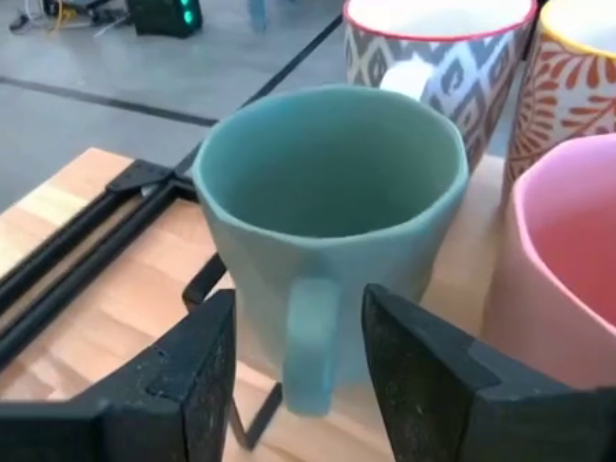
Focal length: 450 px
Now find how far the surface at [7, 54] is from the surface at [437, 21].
386.5 centimeters
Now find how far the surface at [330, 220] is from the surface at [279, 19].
336.0 centimeters
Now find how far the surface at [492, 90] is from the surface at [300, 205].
10.0 centimeters
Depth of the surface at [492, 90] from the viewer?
20.3 centimeters
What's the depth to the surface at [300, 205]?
17.8 centimeters
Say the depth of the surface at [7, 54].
306.8 centimeters
